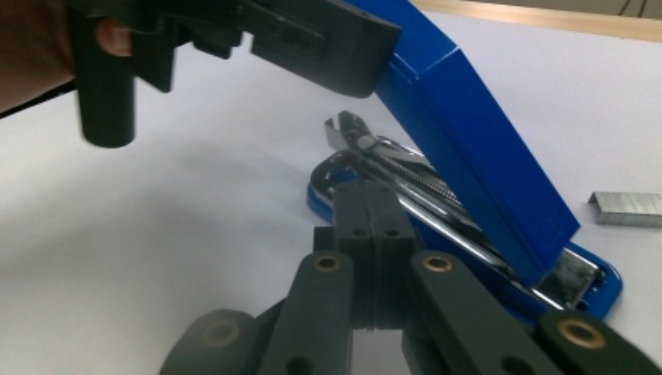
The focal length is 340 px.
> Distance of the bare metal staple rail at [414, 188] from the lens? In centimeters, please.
14.1 centimeters
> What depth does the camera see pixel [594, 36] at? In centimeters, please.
25.8 centimeters
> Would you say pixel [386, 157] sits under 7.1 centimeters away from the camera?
no
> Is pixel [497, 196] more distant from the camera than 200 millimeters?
no
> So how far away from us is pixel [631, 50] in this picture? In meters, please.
0.236 meters
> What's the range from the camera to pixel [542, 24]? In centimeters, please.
33.5 centimeters
